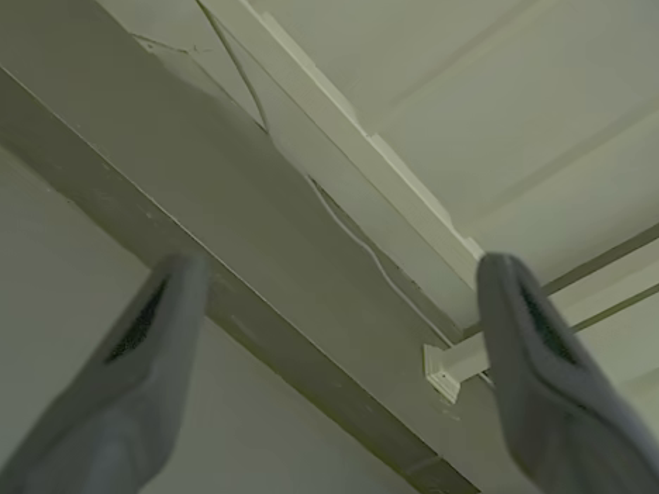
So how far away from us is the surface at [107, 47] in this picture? About 33.0 inches
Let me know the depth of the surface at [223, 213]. About 33.0 inches
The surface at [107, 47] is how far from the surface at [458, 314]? About 27.8 inches
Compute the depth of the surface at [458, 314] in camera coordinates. About 46.7 inches
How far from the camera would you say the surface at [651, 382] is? About 41.8 inches
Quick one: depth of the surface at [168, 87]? About 35.2 inches
